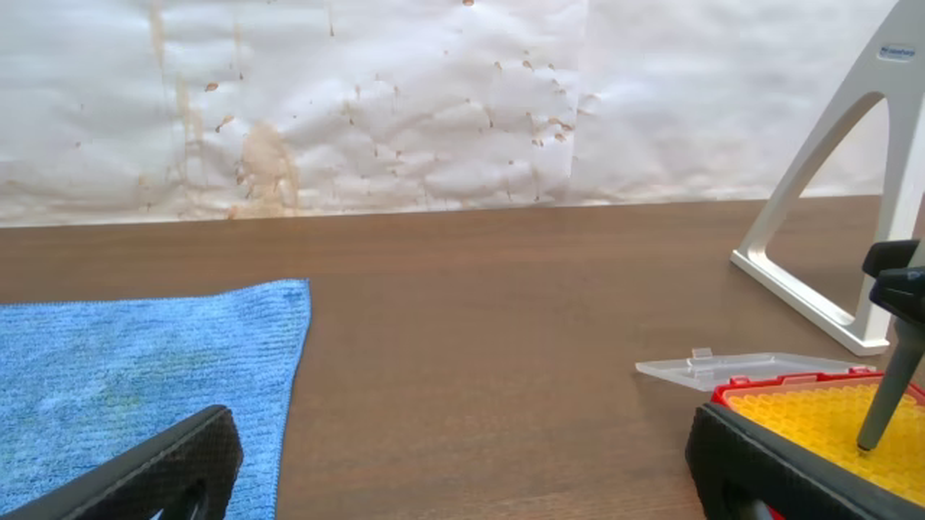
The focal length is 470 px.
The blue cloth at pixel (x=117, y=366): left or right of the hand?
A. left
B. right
A.
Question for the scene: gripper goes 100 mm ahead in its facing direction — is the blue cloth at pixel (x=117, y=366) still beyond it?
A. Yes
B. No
A.
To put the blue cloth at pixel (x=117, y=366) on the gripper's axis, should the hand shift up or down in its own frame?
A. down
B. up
A.
